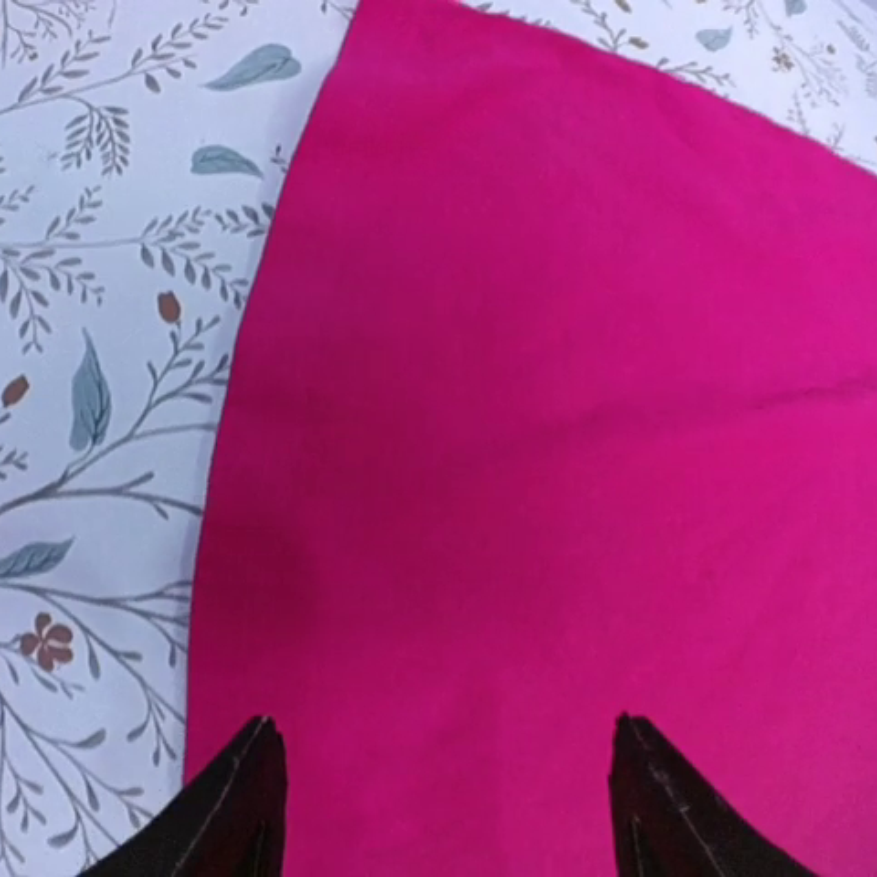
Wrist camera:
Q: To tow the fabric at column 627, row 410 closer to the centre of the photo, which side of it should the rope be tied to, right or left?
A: left
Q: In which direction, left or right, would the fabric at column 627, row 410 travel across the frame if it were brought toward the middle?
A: left
